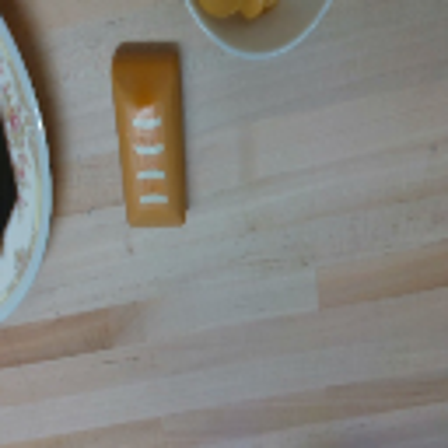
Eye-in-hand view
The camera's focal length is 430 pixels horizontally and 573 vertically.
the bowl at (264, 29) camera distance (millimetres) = 277
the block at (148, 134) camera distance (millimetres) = 317
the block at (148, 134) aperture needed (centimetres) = 4.6
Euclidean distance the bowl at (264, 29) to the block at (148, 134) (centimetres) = 10.0
